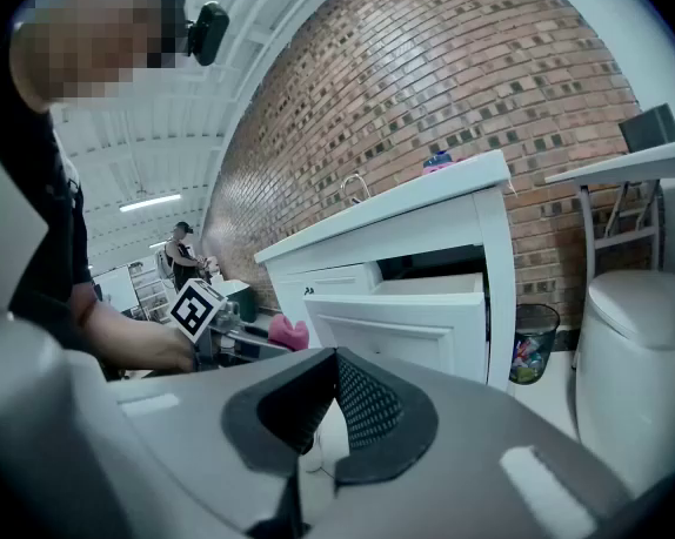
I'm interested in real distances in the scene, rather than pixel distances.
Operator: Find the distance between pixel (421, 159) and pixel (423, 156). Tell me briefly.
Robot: Roughly 1.5 cm in a straight line.
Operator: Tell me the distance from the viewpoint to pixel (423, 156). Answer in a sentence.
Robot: The camera is 64.6 cm from pixel (423, 156).
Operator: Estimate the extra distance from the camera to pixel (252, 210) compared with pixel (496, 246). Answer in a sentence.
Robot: The gap is 163.9 cm.
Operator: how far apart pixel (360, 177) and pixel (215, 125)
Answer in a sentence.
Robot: My estimate is 267.6 cm.
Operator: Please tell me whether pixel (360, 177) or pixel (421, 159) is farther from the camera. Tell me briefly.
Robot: Probably pixel (360, 177).
